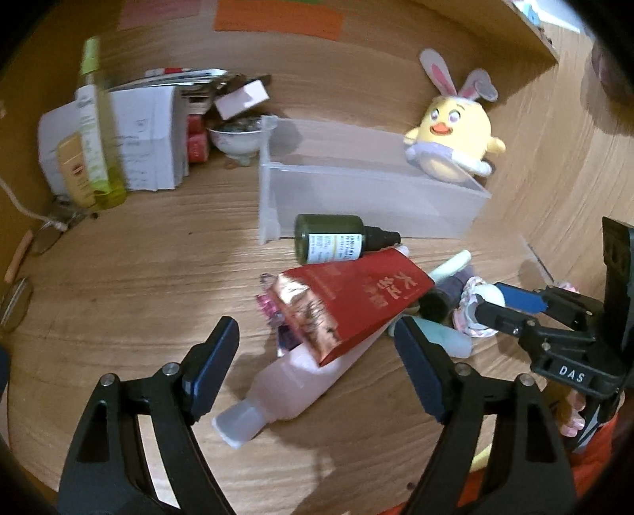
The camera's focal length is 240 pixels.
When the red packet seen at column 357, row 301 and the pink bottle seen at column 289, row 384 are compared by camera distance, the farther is the red packet.
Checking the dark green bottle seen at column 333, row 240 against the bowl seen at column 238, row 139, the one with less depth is the dark green bottle.
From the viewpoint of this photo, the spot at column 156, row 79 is 0.194 m away.
